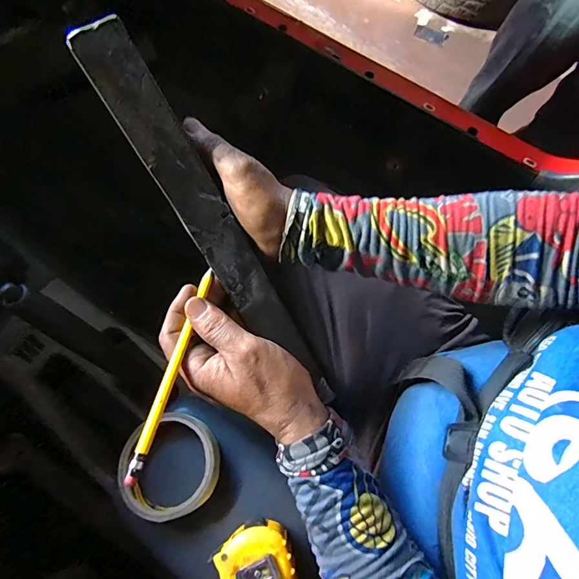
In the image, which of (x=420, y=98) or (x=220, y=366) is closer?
(x=220, y=366)

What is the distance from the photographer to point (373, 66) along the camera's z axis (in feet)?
2.534

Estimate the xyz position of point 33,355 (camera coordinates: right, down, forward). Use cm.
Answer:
(-33.3, 8.5, 49.5)

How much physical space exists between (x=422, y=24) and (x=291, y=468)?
1759mm

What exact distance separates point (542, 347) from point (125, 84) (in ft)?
1.164

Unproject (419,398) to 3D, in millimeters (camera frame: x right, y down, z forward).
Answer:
(113, 94, 330)

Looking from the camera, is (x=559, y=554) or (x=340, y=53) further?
(x=340, y=53)

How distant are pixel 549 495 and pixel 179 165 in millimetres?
308

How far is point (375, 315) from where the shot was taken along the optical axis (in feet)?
1.448

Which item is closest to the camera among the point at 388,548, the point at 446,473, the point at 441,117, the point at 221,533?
the point at 388,548

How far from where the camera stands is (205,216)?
30.3 centimetres

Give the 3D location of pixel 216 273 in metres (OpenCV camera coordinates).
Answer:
(-0.061, -0.013, 0.318)

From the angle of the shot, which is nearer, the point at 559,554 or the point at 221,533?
the point at 559,554

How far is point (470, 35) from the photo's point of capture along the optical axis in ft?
4.732

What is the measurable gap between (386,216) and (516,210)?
0.089m

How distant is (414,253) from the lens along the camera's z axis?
293 millimetres

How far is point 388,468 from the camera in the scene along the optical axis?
1.106ft

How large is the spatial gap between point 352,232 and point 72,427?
38.3 cm

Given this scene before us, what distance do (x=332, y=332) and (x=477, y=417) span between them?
190 millimetres

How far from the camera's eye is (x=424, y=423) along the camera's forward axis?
31.5 cm

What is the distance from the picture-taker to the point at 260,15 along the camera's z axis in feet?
2.609

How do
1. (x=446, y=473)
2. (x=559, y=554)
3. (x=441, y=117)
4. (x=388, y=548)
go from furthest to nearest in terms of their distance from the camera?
(x=441, y=117)
(x=446, y=473)
(x=388, y=548)
(x=559, y=554)

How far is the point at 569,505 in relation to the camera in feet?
0.617
